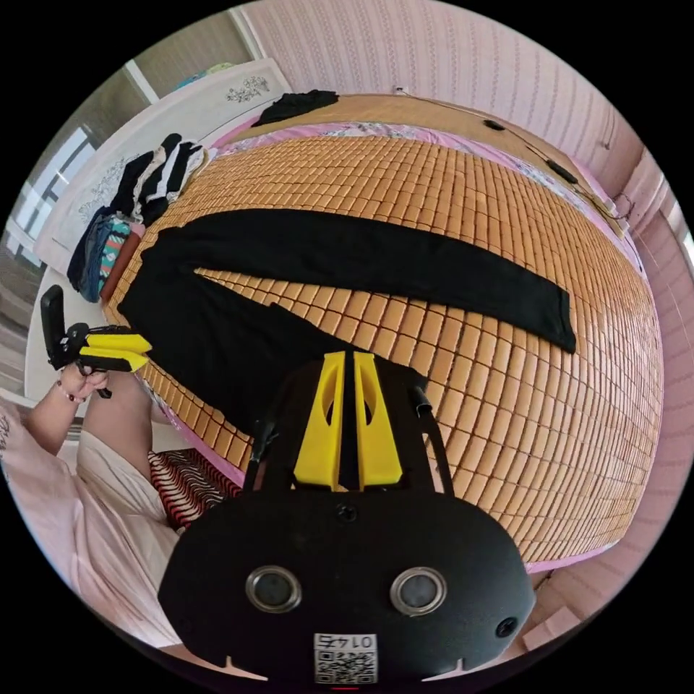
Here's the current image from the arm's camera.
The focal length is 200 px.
is the point at column 382, row 452 closer than 100mm to the camera
Options: No | Yes
-> Yes
is the point at column 434, row 239 closer than 100mm to the camera
Options: Yes | No
-> No
is the point at column 505, row 423 closer than 100mm to the camera
Options: No | Yes
-> No
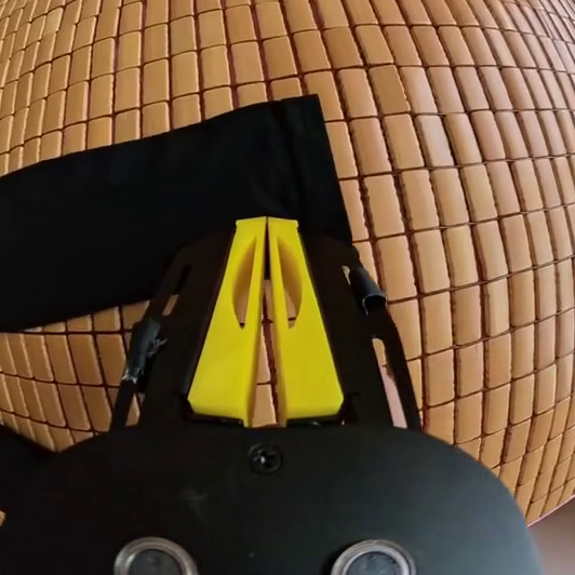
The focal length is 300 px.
is the point at column 343, row 432 closer than 30mm to the camera
Options: No | Yes
-> No
is the point at column 5, row 162 closer than 140mm to the camera
Options: Yes | No
-> No
is the point at column 304, row 119 closer than 100mm to the camera
Options: No | Yes
-> No
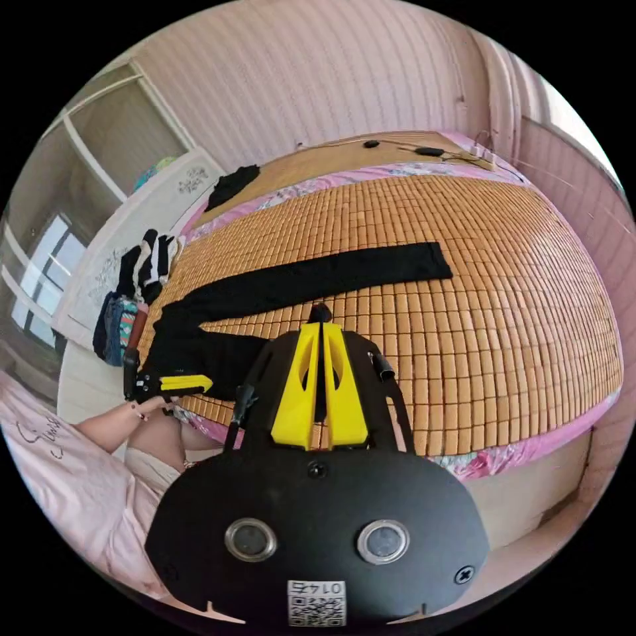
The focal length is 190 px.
is the point at column 344, row 191 closer than 2000mm to the camera
Options: Yes | No
-> Yes
is the point at column 454, row 221 closer than 700mm to the camera
Options: No | Yes
-> Yes
is the point at column 381, row 290 closer than 500mm to the camera
Options: Yes | No
-> Yes
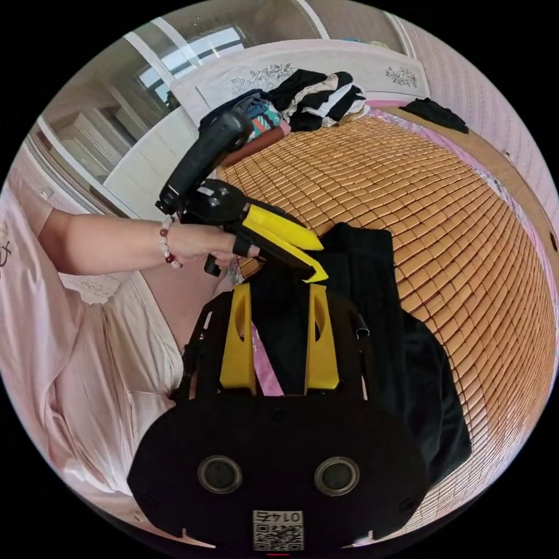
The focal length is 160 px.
is the point at column 392, row 388 closer than 130mm to the camera
Options: No | Yes
-> No
is the point at column 327, row 259 closer than 200mm to the camera
Options: No | Yes
-> No
is the point at column 341, row 265 closer than 700mm to the camera
Options: No | Yes
-> Yes
